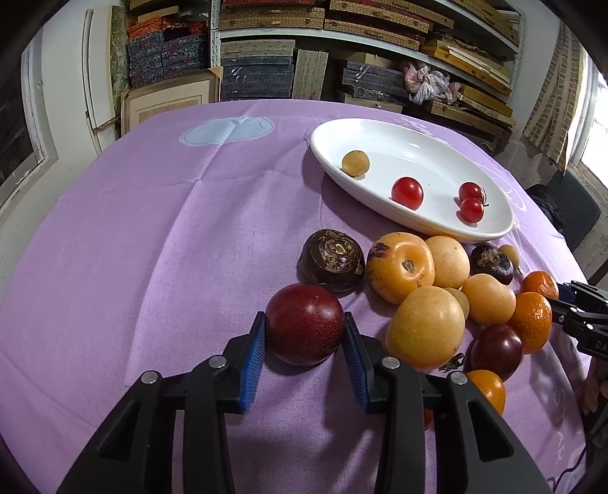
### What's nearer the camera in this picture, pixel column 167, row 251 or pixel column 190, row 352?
pixel column 190, row 352

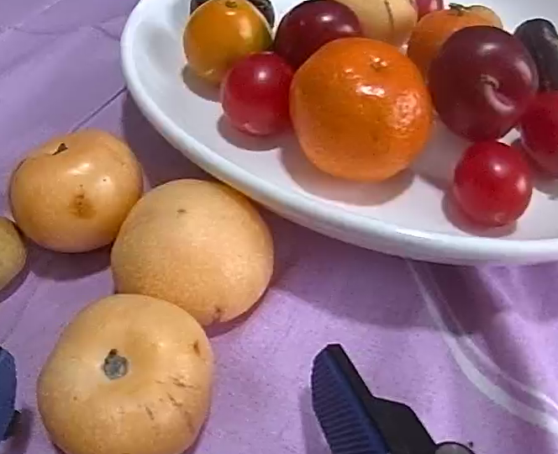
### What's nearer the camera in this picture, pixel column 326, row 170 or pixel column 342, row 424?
pixel column 342, row 424

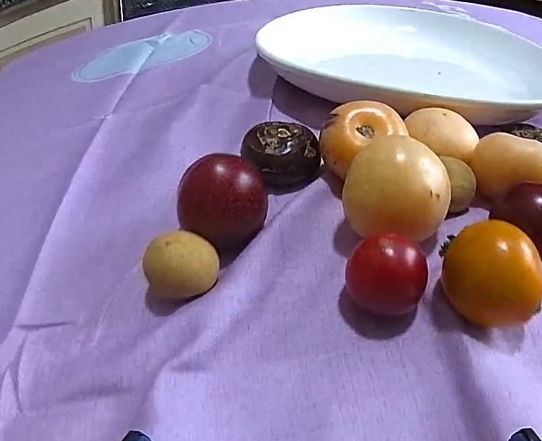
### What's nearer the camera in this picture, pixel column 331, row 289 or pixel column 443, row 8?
pixel column 331, row 289

